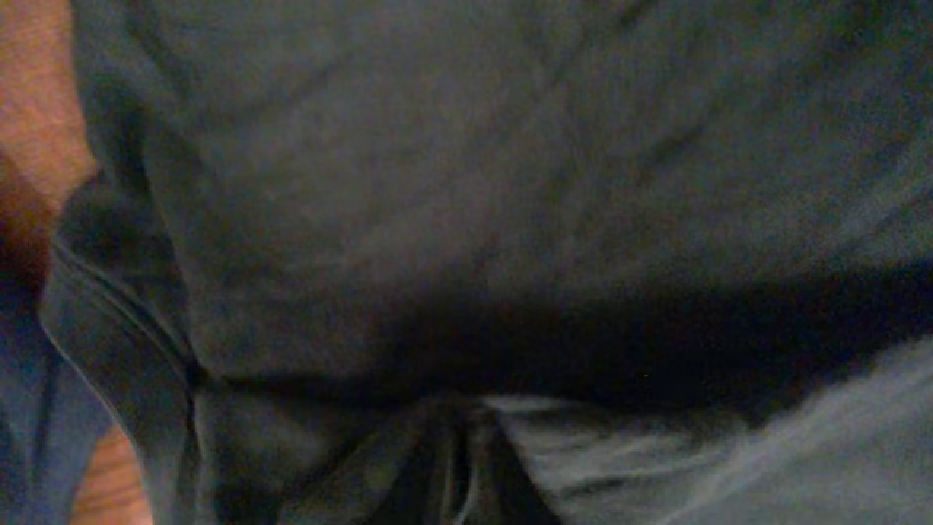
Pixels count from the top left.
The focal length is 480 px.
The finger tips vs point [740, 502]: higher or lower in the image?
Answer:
higher
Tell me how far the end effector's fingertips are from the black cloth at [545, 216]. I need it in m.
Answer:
0.069 meters
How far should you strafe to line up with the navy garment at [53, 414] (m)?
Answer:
0.113 meters to the left
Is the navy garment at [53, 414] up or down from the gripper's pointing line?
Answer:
down
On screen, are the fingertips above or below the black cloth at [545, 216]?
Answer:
below
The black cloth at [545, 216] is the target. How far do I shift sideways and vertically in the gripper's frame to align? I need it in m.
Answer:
0.023 meters to the right; 0.023 meters up
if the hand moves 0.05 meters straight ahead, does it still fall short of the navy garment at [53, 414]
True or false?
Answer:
false
